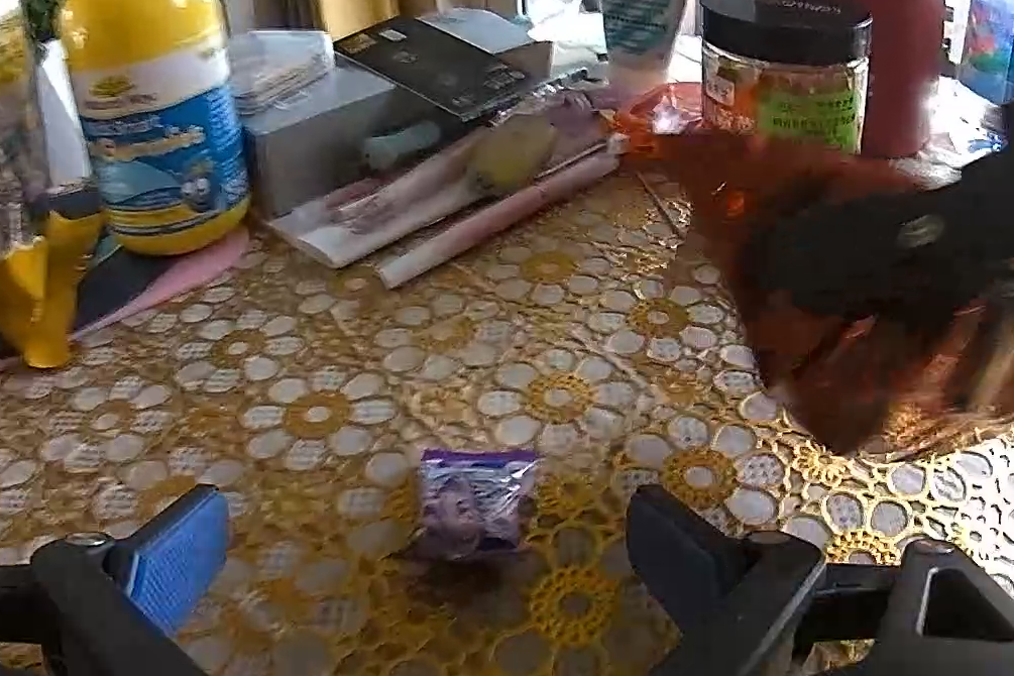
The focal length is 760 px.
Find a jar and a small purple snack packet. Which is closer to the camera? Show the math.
Jar: at (781, 55), depth ≈ 20.9 cm
Small purple snack packet: at (473, 497), depth ≈ 16.2 cm
Compare the depths: 16.2 < 20.9
Closer: small purple snack packet
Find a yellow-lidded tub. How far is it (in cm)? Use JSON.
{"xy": [142, 28], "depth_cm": 23.0}
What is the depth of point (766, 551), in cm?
9.3
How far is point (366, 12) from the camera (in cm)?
131.2
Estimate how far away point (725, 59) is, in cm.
22.2
